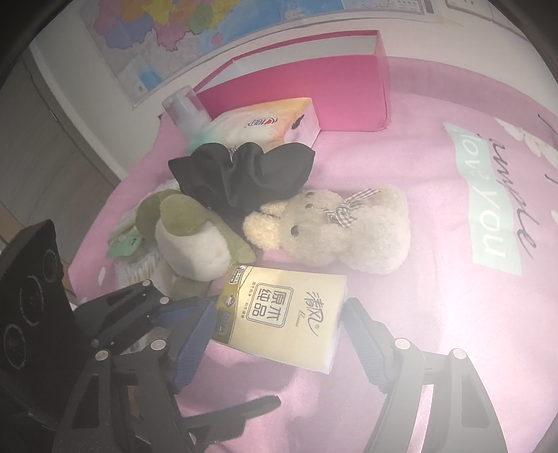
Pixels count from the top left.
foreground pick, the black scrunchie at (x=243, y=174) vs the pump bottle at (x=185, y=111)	The black scrunchie.
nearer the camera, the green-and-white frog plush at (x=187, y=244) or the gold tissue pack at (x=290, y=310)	The gold tissue pack.
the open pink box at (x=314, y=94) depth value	185 millimetres.
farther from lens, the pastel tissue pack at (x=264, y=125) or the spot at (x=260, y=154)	The pastel tissue pack at (x=264, y=125).
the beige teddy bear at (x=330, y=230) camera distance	108 millimetres.
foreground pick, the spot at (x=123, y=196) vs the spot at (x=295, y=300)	The spot at (x=295, y=300).
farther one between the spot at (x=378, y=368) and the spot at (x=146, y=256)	The spot at (x=146, y=256).
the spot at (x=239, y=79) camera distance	192 millimetres.
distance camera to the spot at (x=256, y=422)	97 millimetres.
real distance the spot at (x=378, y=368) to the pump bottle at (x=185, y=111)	301 millimetres.
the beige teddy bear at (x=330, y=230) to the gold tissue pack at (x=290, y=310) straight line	47 millimetres.
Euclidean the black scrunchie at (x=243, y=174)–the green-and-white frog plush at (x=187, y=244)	57 millimetres.
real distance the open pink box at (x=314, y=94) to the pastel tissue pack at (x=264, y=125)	75 millimetres.
